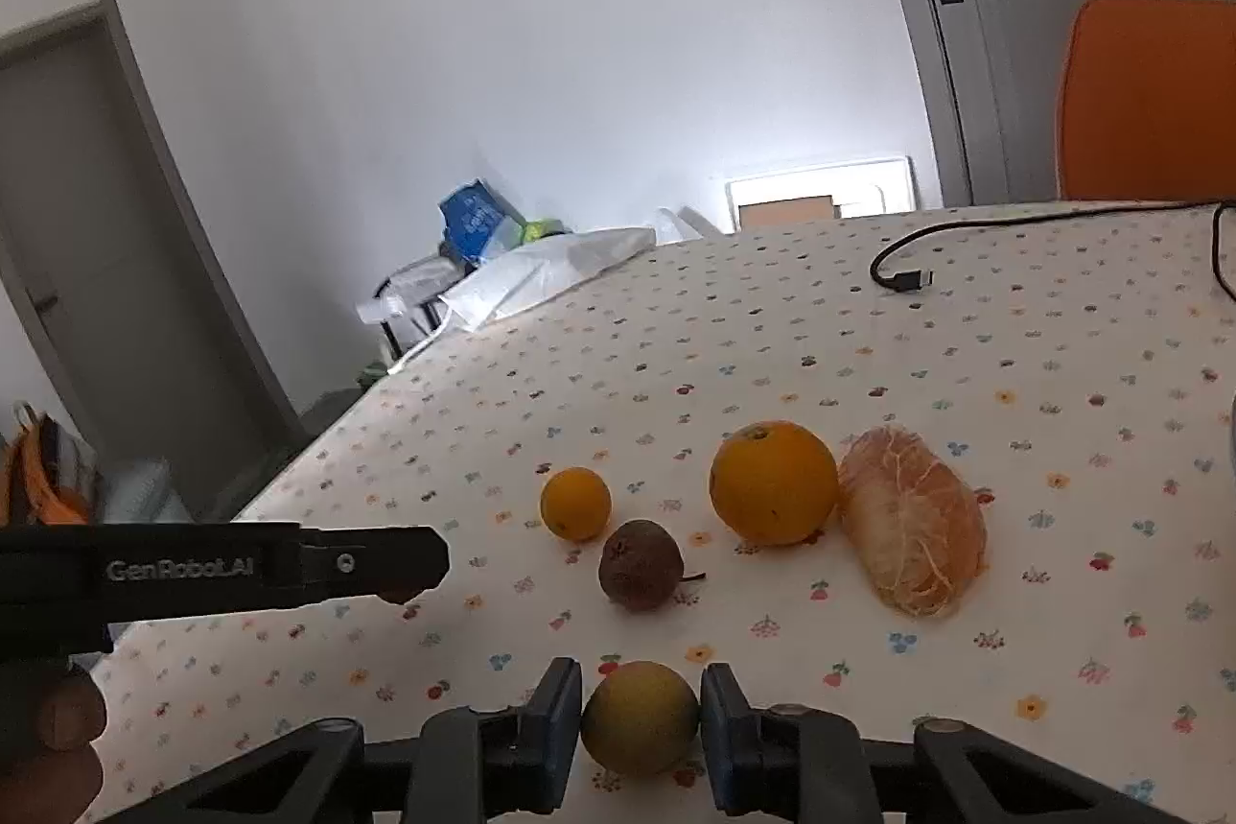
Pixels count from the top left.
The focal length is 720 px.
the yellow fruit located at x=771, y=476 width (real) (centimetres)	4
camera range to the yellow fruit located at x=771, y=476 (centimetres)	20
